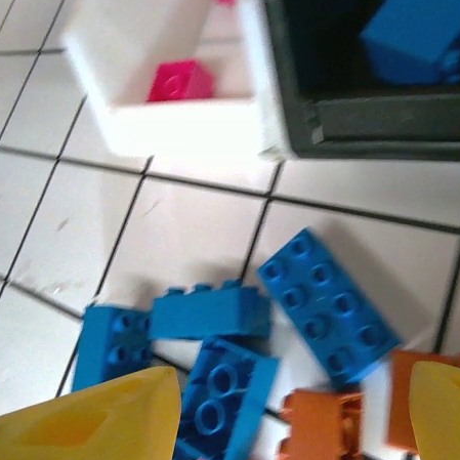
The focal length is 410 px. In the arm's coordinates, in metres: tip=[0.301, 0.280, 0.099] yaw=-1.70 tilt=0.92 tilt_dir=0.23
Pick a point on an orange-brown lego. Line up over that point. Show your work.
Orange-brown lego: pixel (321, 426)
Where the gripper would land: (382, 389)
Error right in the image ≈ -0.017 m
Error up in the image ≈ -0.012 m
Image right, in the arm's axes = (cos(yaw), sin(yaw)) = (cos(-1.70), sin(-1.70)) = (-0.129, -0.992)
Image up, in the arm's axes = (-sin(yaw), cos(yaw)) = (0.992, -0.129)
Move = error right · image right + error up · image up = -0.017 · (-0.129, -0.992) + (-0.012) · (0.992, -0.129) = (-0.010, 0.018) m
Goal = tip + move = (0.301, 0.280) + (-0.010, 0.018) = (0.291, 0.298) m
Distance to move = √((-0.010)² + 0.018²) = 0.021 m
Already lined up (within 0.02 m)? 0.021 ≥ 0.02, so no
